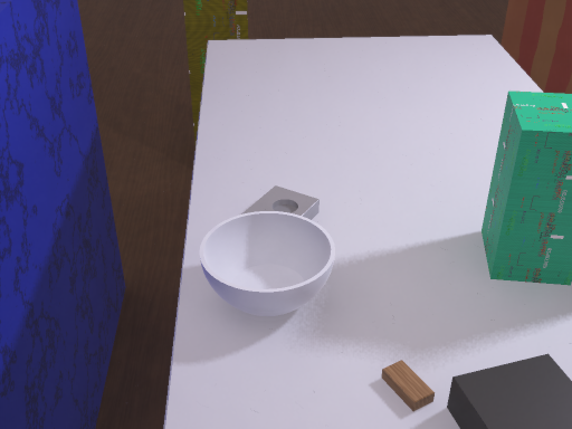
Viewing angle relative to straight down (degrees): 56
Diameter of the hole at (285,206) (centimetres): 3.5
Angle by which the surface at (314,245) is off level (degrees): 70
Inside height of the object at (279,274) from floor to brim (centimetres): 5.7
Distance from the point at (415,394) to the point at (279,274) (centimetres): 23.2
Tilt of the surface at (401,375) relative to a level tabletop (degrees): 0
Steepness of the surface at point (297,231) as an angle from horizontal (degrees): 75
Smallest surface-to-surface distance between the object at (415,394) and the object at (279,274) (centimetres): 10.9
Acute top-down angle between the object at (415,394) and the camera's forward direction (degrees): 30
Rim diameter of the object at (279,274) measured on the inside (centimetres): 14.2
